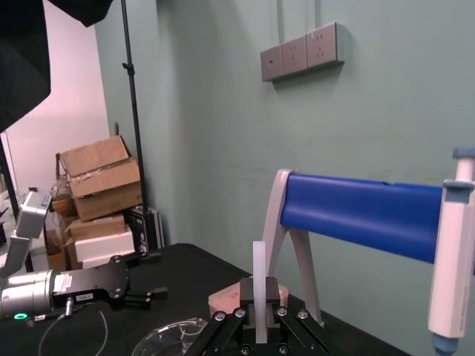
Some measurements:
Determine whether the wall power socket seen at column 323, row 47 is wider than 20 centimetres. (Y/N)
N
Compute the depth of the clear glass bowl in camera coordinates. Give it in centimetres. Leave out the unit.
32.9
